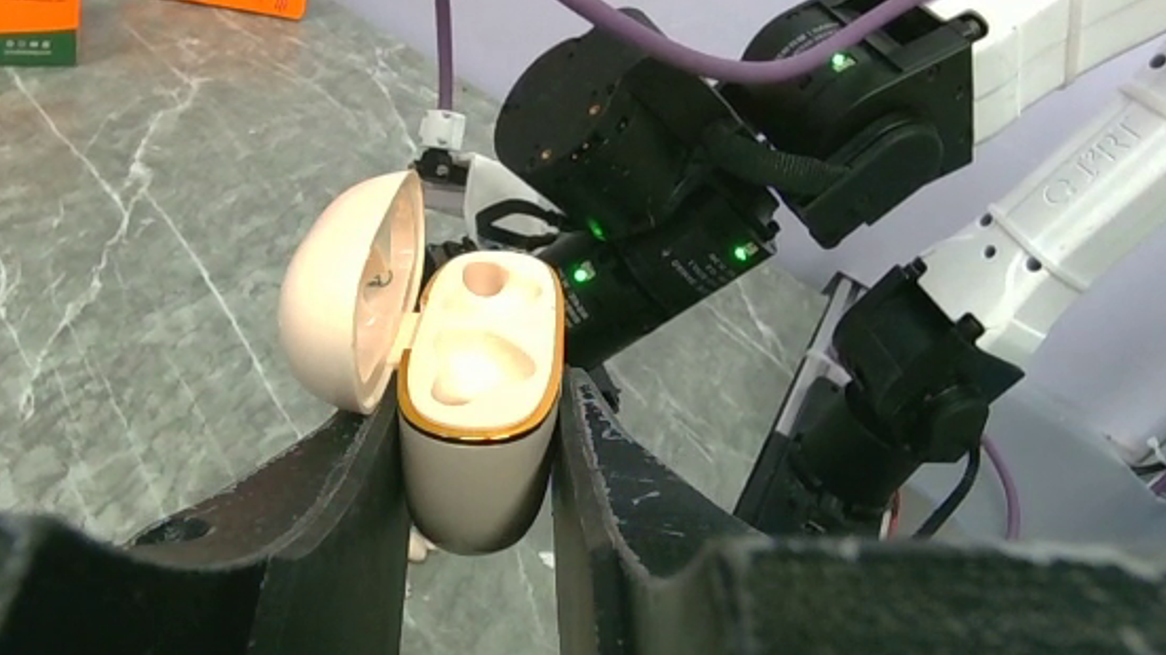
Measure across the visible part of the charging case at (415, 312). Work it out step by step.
Physical size ≈ 4.9 cm
Edges: (330, 206), (546, 475)
Size in pixels = √((546 - 330)² + (475 - 206)²) = 345 px
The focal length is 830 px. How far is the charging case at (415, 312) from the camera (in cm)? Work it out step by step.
Depth = focal length · physical size / size in pixels = 830 · 4.9 / 345 = 11.8 cm
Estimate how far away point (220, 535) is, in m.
0.073
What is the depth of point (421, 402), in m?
0.111
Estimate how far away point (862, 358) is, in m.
0.460
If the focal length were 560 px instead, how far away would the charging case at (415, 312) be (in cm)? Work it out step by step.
Depth = focal length · physical size / size in pixels = 560 · 4.9 / 345 = 8.0 cm
